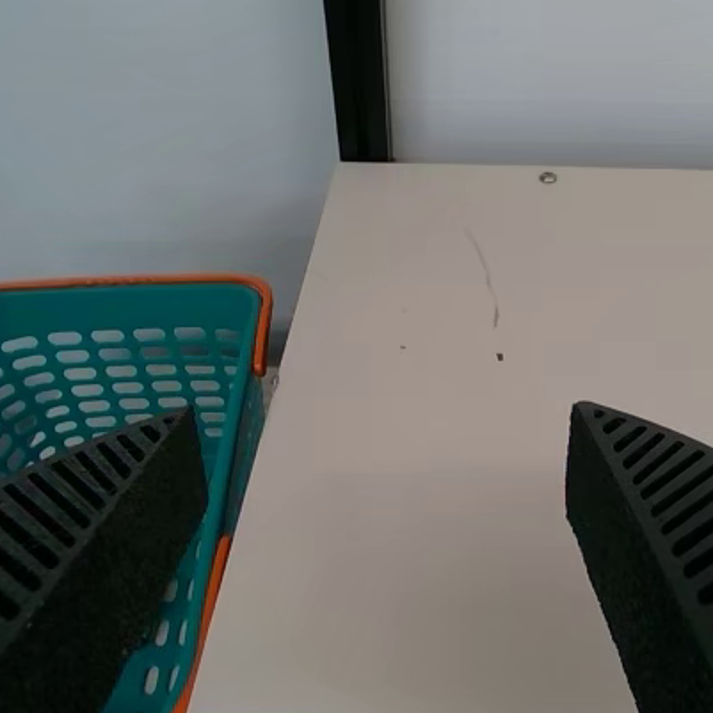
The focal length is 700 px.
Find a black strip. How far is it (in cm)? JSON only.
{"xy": [347, 48], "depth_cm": 50.3}
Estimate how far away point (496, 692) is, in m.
0.281
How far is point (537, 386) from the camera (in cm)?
39.0
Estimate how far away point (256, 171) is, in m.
0.624
